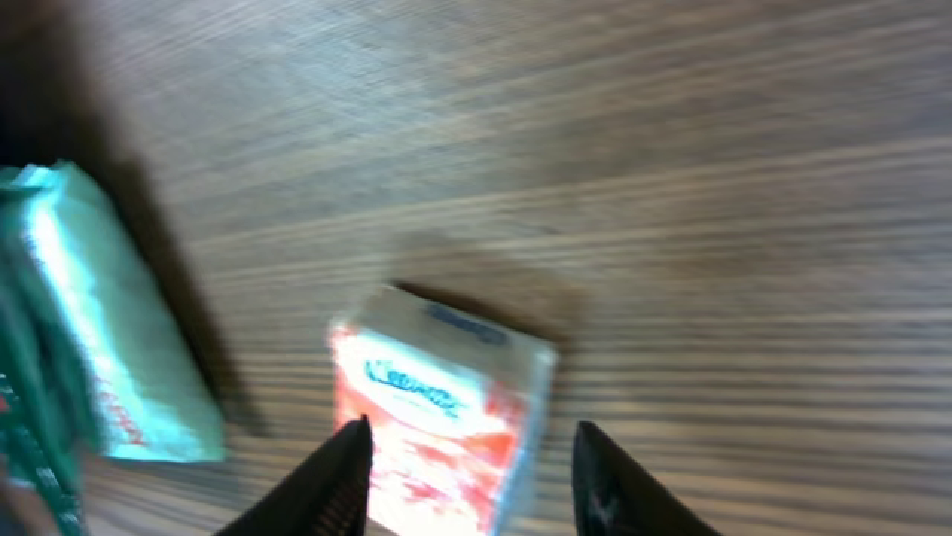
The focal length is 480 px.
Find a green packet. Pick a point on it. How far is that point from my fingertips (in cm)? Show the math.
Where the fingertips would meet: at (470, 443), depth ≈ 9.5 cm
Green packet: at (146, 417), depth ≈ 17.4 cm
Ahead = object depth − fingertip depth = 17.4 − 9.5 = 7.9 cm
Right of the fingertips ≈ -11.8 cm
Down from the fingertips ≈ 2.0 cm
Straight-line distance = √(ahead² + right² + down²) = √(7.9² + (-11.8)² + 2.0²) = 14.3 cm
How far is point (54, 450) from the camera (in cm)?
17.7
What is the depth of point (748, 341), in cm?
11.5
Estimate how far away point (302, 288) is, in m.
0.159
